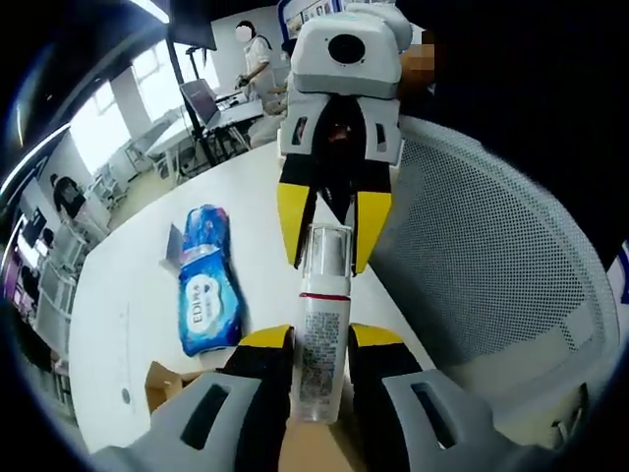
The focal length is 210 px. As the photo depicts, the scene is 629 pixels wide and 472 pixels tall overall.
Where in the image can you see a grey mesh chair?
[491,265]

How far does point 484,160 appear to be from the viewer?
0.168 metres

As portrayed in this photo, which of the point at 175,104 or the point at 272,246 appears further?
the point at 175,104

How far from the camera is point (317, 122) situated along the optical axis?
5.01 inches

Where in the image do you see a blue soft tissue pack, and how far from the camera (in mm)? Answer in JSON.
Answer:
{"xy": [208, 287], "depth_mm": 302}

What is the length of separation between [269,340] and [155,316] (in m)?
0.410

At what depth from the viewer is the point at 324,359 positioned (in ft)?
0.295

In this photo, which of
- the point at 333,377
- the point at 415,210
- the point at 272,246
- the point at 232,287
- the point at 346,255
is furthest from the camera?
the point at 272,246

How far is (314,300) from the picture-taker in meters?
0.102

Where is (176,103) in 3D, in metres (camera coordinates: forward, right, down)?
(2.942, -3.107, -2.760)

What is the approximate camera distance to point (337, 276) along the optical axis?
0.108 m

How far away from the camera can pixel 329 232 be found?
0.377 feet

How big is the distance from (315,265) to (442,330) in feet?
0.852

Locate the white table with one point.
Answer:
(147, 324)

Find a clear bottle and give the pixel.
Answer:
(320, 344)

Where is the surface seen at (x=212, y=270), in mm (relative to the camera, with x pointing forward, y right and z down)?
(324, -191, 66)

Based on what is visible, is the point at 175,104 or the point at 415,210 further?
the point at 175,104

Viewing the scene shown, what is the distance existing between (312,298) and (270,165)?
54.9 centimetres

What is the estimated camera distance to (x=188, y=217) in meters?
0.378

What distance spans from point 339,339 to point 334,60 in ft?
0.542

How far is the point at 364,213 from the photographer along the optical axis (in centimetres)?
11.3
